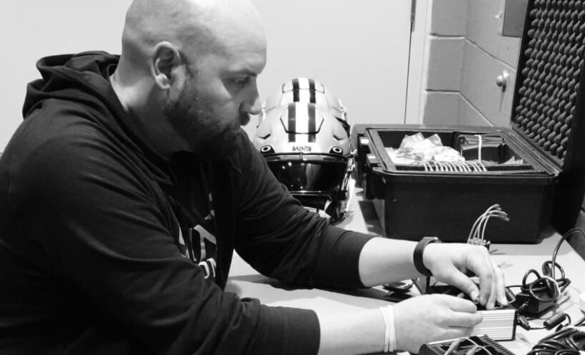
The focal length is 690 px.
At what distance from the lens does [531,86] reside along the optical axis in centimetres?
166

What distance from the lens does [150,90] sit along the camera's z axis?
111 cm

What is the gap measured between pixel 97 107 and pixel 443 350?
63 centimetres

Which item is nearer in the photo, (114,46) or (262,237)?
(262,237)

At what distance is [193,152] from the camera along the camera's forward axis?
118 cm

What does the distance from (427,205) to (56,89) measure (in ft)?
2.43

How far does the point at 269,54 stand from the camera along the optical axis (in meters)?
2.59

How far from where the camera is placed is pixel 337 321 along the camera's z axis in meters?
1.06

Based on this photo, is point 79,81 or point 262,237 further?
point 262,237

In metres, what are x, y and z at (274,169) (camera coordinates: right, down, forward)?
(-0.04, -0.02, 1.59)

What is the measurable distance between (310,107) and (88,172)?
2.71ft

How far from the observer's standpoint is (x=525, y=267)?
52.8 inches

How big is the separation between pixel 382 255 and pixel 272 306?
24 centimetres

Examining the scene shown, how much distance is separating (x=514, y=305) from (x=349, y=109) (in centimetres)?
156

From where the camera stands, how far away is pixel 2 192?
105 cm

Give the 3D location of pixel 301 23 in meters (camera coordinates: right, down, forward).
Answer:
(0.03, -0.57, 2.55)

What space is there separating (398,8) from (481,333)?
1.71 m

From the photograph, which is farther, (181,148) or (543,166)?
(543,166)

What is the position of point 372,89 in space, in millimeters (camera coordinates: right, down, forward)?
(305, -337, 2633)

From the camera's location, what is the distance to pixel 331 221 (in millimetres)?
1582

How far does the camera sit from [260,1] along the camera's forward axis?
8.29 ft

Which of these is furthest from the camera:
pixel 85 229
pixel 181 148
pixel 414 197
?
pixel 414 197

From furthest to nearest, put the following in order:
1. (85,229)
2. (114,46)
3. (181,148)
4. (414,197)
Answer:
1. (114,46)
2. (414,197)
3. (181,148)
4. (85,229)
